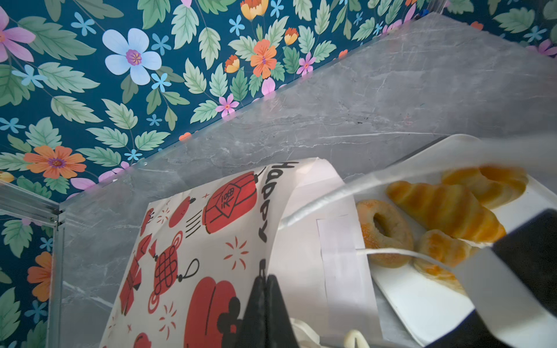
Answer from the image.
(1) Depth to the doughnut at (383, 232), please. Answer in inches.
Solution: ~12.0 in
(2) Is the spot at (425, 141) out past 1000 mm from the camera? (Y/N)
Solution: N
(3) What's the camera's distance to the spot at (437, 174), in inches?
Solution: ~13.6 in
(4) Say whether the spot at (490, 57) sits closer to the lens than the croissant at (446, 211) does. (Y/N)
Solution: N
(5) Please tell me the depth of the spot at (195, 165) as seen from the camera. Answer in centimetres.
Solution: ~43.6 cm
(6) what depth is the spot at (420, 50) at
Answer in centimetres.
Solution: ~51.3 cm
